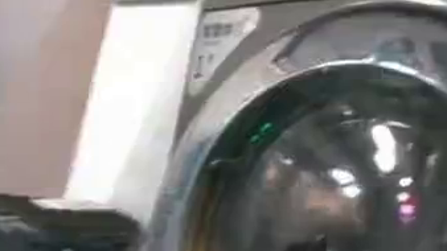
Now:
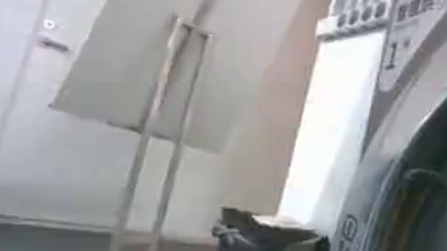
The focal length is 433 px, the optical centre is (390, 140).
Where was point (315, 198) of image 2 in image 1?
[114, 176]
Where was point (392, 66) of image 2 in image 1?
[199, 75]
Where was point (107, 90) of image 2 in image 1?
out of view
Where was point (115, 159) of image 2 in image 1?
out of view
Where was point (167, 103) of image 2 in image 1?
out of view
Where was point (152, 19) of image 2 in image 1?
out of view
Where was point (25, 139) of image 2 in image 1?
out of view
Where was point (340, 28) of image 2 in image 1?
out of view
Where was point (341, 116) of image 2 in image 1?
[142, 90]
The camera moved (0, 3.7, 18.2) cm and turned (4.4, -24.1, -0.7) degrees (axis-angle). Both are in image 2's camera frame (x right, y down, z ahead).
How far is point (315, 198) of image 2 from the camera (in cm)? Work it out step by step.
In image 1: (114, 176)
Lens distortion: small
Without the rotation = (114, 176) rotated by (-4.4, 24.1, 0.7) degrees = (324, 200)
Disparity in x = 324 - 315 = 9 px, too small to triangulate
Depth by eye ≈ 195.4 cm
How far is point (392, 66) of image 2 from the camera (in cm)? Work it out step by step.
In image 1: (199, 75)
Lens distortion: small
Without the rotation = (199, 75) rotated by (-4.4, 24.1, 0.7) degrees = (394, 112)
Disparity in y = 112 - 66 = 46 px
Pixels from centre = 112 - 140 = -28 px
Depth = (focal length * move down - pixels from centre * move ahead) / disparity = (433 * 3.7 - (-28) * 18.2) / 46 = (1602.1 - (-509.6)) / 46 = 2111.7 / 46 = 45.9 cm
